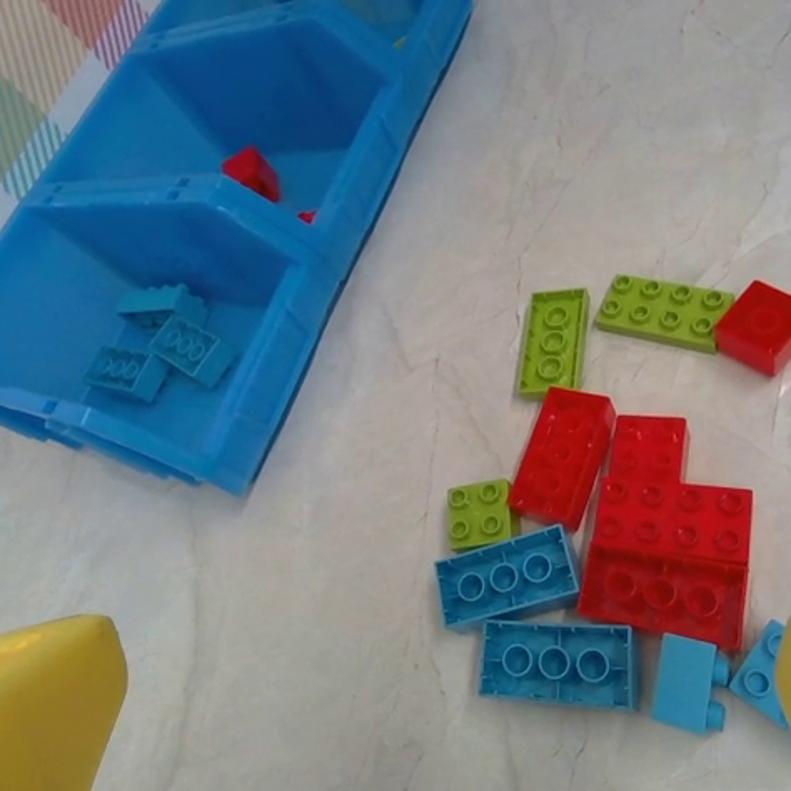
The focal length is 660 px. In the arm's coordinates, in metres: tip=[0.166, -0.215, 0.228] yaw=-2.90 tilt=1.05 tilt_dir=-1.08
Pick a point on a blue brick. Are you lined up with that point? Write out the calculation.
Blue brick: at (551, 663)
Spot straight below the gripper: (661, 742)
Error right in the picture ~ -0.037 m
Error up in the picture ~ 0.030 m
Picture right, in the arm's axes = (cos(yaw), sin(yaw)) = (cos(-2.90), sin(-2.90)) = (-0.971, -0.239)
Picture up, in the arm's axes = (-sin(yaw), cos(yaw)) = (0.239, -0.971)
Move = error right * picture right + error up * picture up = -0.037 * (-0.971, -0.239) + 0.030 * (0.239, -0.971) = (0.043, -0.020) m
Goal = tip + move = (0.166, -0.215) + (0.043, -0.020) = (0.209, -0.235) m
Length of the move = sqrt(0.043**2 + (-0.020)**2) = 0.047 m
Lined up (within 0.02 m)? 0.047 >= 0.02, so no
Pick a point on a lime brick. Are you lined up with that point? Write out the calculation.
Lime brick: at (651, 309)
Spot straight below the gripper: (661, 742)
Error right in the picture ~ 0.031 m
Error up in the picture ~ 0.199 m
Picture right, in the arm's axes = (cos(yaw), sin(yaw)) = (cos(-2.90), sin(-2.90)) = (-0.971, -0.239)
Picture up, in the arm's axes = (-sin(yaw), cos(yaw)) = (0.239, -0.971)
Move = error right * picture right + error up * picture up = 0.031 * (-0.971, -0.239) + 0.199 * (0.239, -0.971) = (0.017, -0.201) m
Goal = tip + move = (0.166, -0.215) + (0.017, -0.201) = (0.183, -0.416) m
Length of the move = sqrt(0.017**2 + (-0.201)**2) = 0.202 m
Lined up (within 0.02 m)? 0.202 >= 0.02, so no
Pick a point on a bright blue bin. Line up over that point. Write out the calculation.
Bright blue bin: at (132, 209)
Spot straight below the gripper: (661, 742)
Error right in the picture ~ -0.252 m
Error up in the picture ~ 0.297 m
Picture right, in the arm's axes = (cos(yaw), sin(yaw)) = (cos(-2.90), sin(-2.90)) = (-0.971, -0.239)
Picture up, in the arm's axes = (-sin(yaw), cos(yaw)) = (0.239, -0.971)
Move = error right * picture right + error up * picture up = -0.252 * (-0.971, -0.239) + 0.297 * (0.239, -0.971) = (0.316, -0.228) m
Goal = tip + move = (0.166, -0.215) + (0.316, -0.228) = (0.482, -0.443) m
Length of the move = sqrt(0.316**2 + (-0.228)**2) = 0.390 m
Lined up before the move (within 0.02 m)? 0.390 >= 0.02, so no
